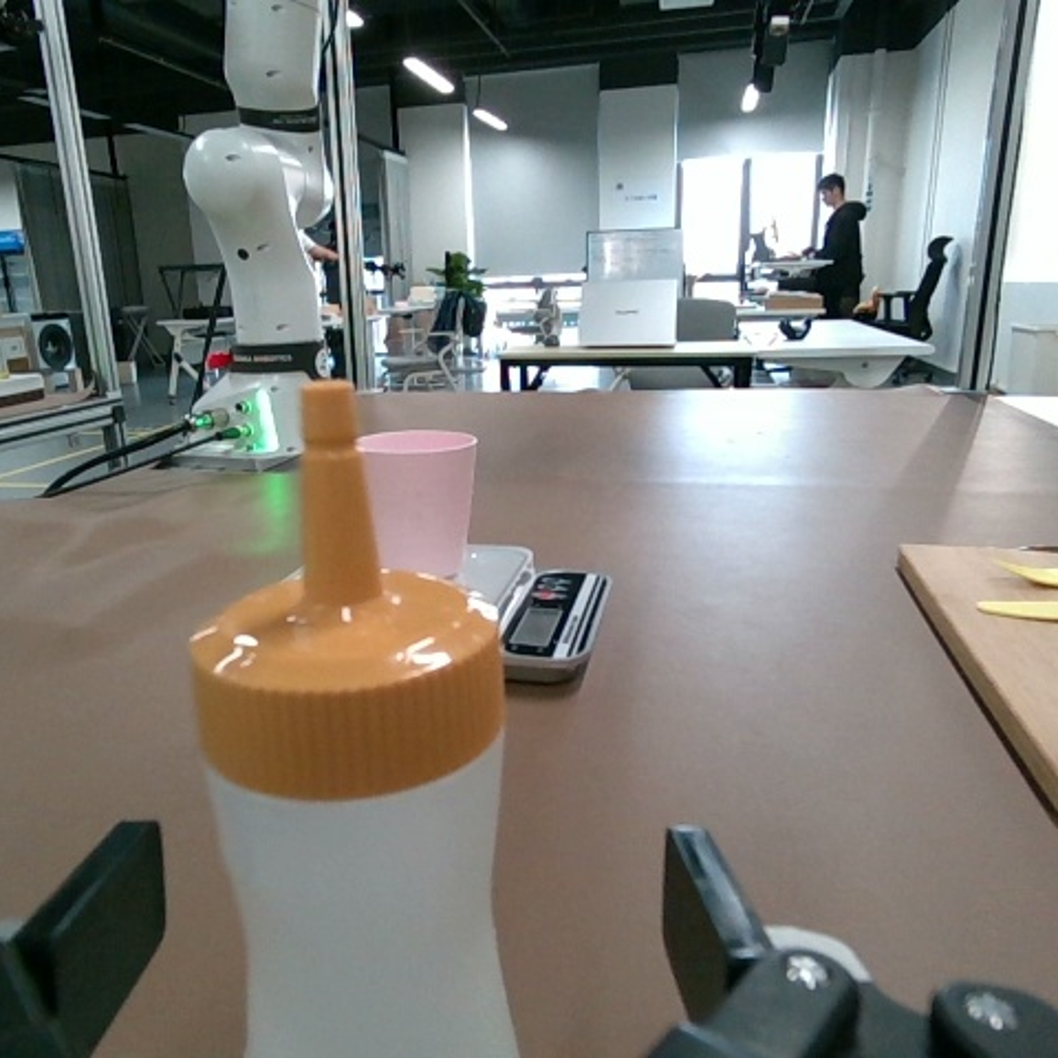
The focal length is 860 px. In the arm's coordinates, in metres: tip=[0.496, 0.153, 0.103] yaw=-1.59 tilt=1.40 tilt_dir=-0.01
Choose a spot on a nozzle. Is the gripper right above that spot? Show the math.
Nozzle: pixel (340, 497)
Where the gripper would land: (421, 843)
Gap right in the picture ~ -0.009 m
Gap up in the picture ~ 0.000 m
Picture right, in the arm's axes = (cos(yaw), sin(yaw)) = (cos(-1.59), sin(-1.59)) = (-0.019, -1.000)
Picture up, in the arm's axes = (-sin(yaw), cos(yaw)) = (1.000, -0.019)
Move = gap right * picture right + gap up * picture up = -0.009 * (-0.019, -1.000) + 0.000 * (1.000, -0.019) = (0.000, 0.009) m
Target = tip + move = (0.496, 0.153) + (0.000, 0.009) = (0.496, 0.162) m
Length of the move = sqrt(0.000**2 + 0.009**2) = 0.009 m
Lined up (within 0.02 m)? 0.009 < 0.02, so yes
